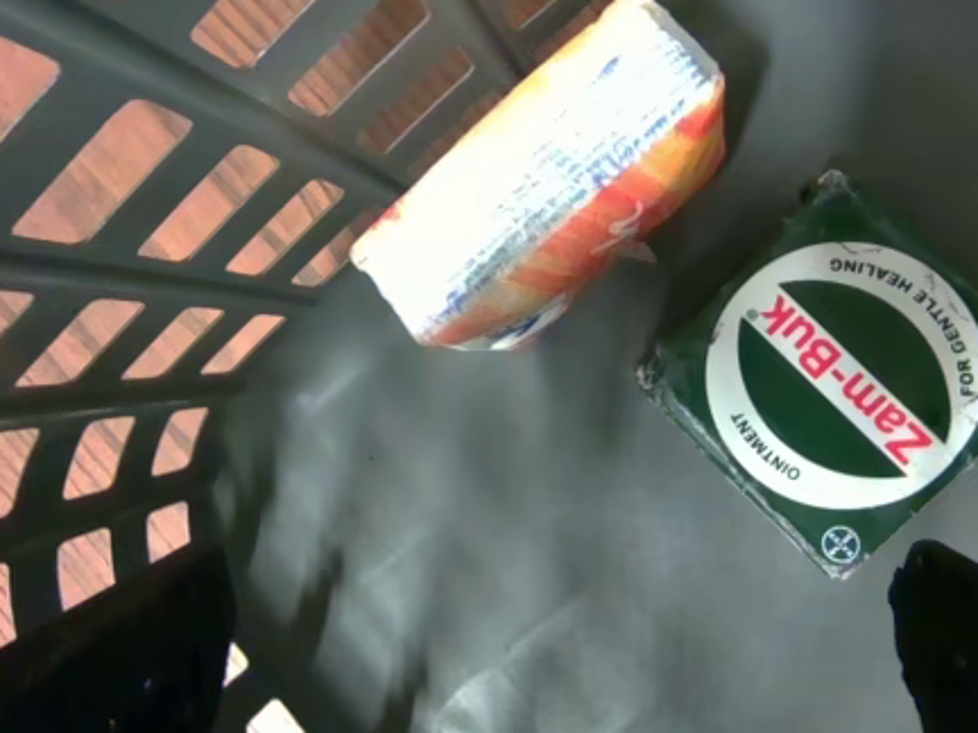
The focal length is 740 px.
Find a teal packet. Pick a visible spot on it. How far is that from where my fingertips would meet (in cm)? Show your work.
Where the fingertips would meet: pixel (548, 586), depth ≈ 9.5 cm
Teal packet: pixel (850, 372), depth ≈ 15.2 cm
Forward = object depth − fingertip depth = 15.2 − 9.5 = 5.7 cm
Right of the fingertips ≈ 6.2 cm
Down from the fingertips ≈ -2.4 cm
Distance = √(forward² + right² + down²) = √(5.7² + 6.2² + (-2.4)²) = 8.8 cm
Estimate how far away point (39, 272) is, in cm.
10.7
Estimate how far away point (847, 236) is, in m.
0.15
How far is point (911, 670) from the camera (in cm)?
8.7
